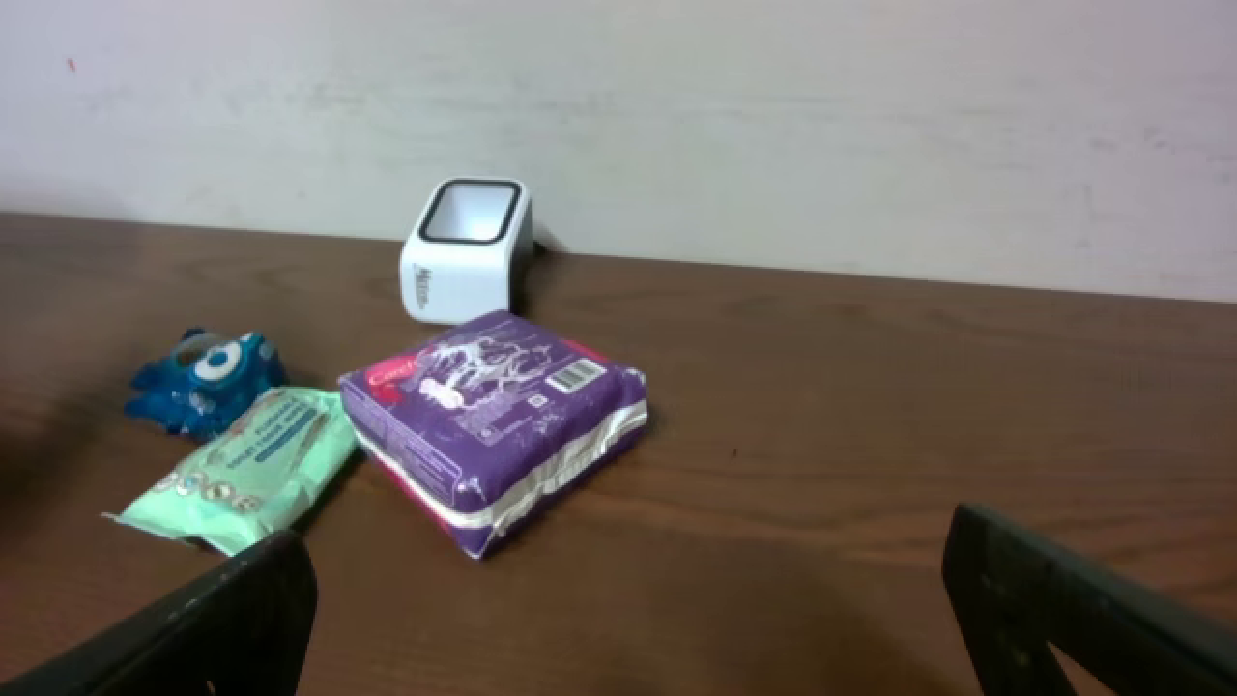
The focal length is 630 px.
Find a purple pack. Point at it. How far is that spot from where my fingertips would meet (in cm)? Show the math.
Where the fingertips would meet: at (611, 575), depth ≈ 9.5 cm
Purple pack: at (495, 408), depth ≈ 31.0 cm
Forward = object depth − fingertip depth = 31.0 − 9.5 = 21.5 cm
Right of the fingertips ≈ -5.8 cm
Down from the fingertips ≈ -0.4 cm
Distance = √(forward² + right² + down²) = √(21.5² + (-5.8)² + (-0.4)²) = 22.3 cm
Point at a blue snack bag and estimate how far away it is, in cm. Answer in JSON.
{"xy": [200, 387], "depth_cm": 34.2}
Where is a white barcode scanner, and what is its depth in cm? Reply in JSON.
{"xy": [466, 258], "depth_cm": 46.8}
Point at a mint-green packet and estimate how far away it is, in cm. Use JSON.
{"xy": [242, 486], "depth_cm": 30.5}
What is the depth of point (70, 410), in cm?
40.3
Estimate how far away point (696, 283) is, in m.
0.570
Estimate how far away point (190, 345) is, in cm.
39.2
